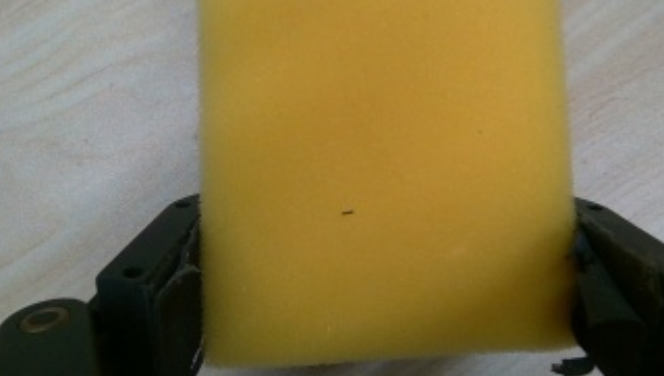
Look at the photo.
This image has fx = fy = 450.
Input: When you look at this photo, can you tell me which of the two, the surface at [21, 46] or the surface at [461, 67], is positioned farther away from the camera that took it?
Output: The surface at [21, 46].
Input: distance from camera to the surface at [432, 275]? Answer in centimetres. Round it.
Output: 8 cm.
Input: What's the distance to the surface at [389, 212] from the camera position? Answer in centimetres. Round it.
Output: 8 cm.
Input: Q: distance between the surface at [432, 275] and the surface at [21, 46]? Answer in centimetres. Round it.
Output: 12 cm.
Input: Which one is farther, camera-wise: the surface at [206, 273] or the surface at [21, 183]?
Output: The surface at [21, 183].
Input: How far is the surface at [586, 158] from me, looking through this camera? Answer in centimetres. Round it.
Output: 12 cm.
